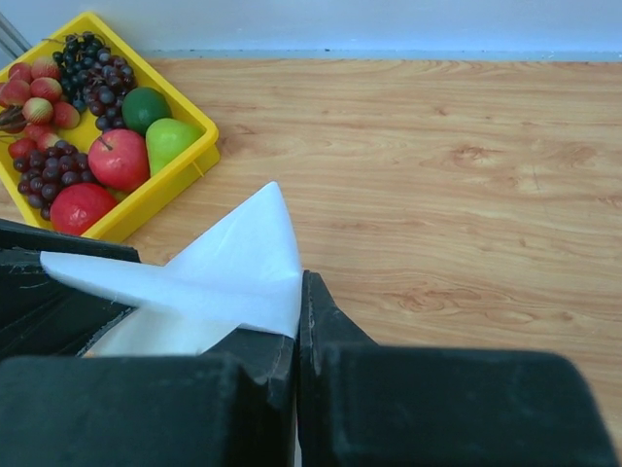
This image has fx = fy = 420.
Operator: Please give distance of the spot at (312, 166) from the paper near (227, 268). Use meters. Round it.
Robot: 0.40 m.
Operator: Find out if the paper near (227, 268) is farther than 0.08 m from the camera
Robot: Yes.
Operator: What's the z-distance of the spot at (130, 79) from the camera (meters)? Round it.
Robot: 0.60 m.
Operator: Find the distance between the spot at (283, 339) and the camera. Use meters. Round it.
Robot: 0.09 m.
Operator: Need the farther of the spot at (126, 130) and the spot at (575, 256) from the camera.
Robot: The spot at (126, 130).
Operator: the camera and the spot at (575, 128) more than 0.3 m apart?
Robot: Yes.
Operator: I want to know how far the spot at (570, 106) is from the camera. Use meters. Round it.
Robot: 0.51 m.
